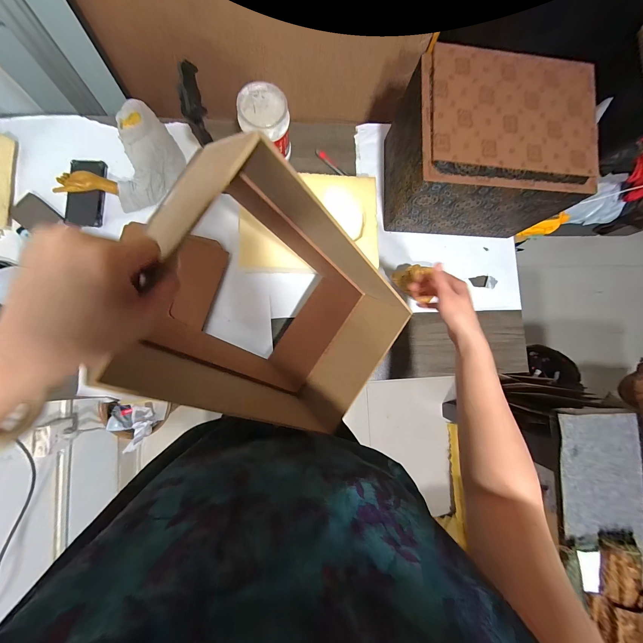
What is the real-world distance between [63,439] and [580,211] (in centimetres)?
223.9

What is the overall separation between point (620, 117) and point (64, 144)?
160.3 centimetres

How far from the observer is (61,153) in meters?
0.66

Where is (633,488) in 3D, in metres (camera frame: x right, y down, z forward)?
(0.845, 0.452, 0.731)

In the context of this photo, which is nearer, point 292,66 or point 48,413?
point 292,66

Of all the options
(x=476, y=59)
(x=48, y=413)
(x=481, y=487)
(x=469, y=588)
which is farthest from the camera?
(x=48, y=413)

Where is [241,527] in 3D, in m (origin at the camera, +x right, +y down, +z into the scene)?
(-0.054, 0.140, 0.184)

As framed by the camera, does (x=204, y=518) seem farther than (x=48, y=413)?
No

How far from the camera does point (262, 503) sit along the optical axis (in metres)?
0.20

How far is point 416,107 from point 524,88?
0.721 ft

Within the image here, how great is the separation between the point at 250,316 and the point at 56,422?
0.73m

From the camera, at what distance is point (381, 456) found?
0.46 metres

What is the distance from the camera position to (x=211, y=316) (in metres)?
0.67

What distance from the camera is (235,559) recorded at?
16.7 cm

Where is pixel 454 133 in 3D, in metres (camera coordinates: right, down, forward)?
(0.251, -0.353, 0.508)

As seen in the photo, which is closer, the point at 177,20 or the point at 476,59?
the point at 476,59

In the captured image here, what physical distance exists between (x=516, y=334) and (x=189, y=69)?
91.1cm

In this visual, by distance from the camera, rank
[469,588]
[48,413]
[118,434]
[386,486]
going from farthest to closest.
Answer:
[118,434], [48,413], [386,486], [469,588]

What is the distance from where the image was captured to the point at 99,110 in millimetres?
807

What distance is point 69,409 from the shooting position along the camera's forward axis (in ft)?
2.92

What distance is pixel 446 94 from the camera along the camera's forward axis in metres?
0.52

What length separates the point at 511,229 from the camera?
698 millimetres

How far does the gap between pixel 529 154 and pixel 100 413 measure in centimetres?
147.5
